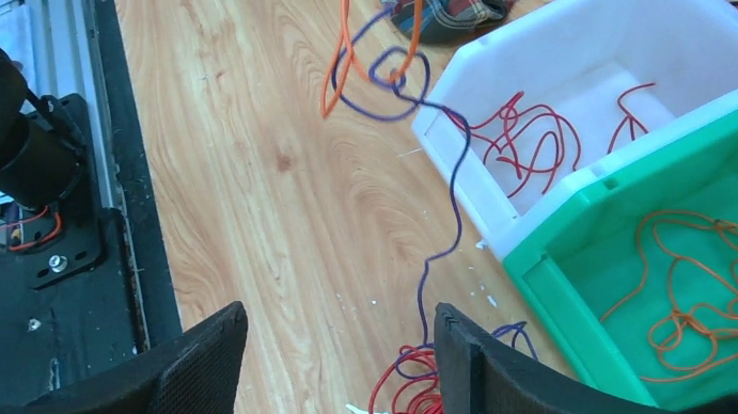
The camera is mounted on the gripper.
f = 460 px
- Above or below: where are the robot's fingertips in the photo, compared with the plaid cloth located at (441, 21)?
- below
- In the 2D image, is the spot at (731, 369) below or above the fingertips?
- below
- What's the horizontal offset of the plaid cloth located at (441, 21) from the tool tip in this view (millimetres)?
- 71 mm to the right
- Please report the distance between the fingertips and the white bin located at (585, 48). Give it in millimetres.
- 295 mm
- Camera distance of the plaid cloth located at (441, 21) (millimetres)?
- 368 mm
